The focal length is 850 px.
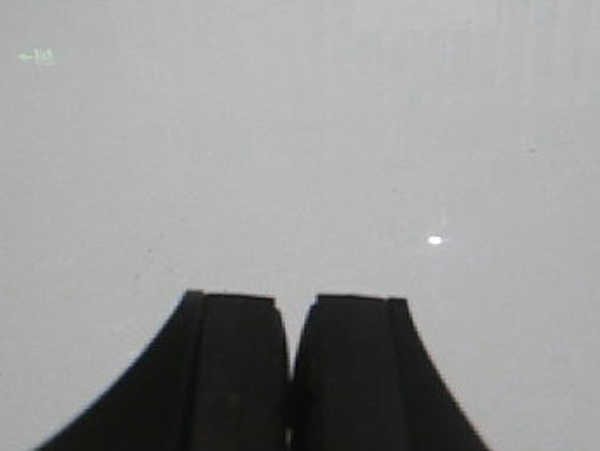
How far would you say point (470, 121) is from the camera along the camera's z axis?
0.513 m

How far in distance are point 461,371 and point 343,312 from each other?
24.3cm

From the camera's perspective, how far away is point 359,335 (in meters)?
0.104

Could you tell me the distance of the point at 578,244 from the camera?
1.326 feet

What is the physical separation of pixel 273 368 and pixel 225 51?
54.8 cm

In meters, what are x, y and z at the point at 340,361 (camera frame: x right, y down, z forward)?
(0.005, 0.015, 0.099)

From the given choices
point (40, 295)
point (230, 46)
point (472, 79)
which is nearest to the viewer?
point (40, 295)

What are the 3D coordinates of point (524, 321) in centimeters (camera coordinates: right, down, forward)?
(9.4, 4.0, 36.3)

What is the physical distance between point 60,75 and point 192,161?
17.1 cm

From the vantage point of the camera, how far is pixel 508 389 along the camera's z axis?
332 mm

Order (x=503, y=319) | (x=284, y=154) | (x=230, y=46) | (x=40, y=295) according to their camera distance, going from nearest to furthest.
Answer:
(x=503, y=319)
(x=40, y=295)
(x=284, y=154)
(x=230, y=46)

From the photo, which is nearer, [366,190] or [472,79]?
[366,190]

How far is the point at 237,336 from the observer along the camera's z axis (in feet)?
0.342

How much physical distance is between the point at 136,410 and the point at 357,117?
0.450m

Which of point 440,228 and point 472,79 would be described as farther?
point 472,79

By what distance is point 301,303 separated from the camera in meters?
0.380

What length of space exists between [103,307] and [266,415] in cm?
30.8

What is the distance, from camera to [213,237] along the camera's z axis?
0.427 metres

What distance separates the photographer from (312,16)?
67.6cm

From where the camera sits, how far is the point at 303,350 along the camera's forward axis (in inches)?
4.16

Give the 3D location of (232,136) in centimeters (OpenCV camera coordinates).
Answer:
(-4.1, -5.4, 51.4)

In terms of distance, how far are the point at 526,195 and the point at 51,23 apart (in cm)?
43.2

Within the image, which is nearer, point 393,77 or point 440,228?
point 440,228
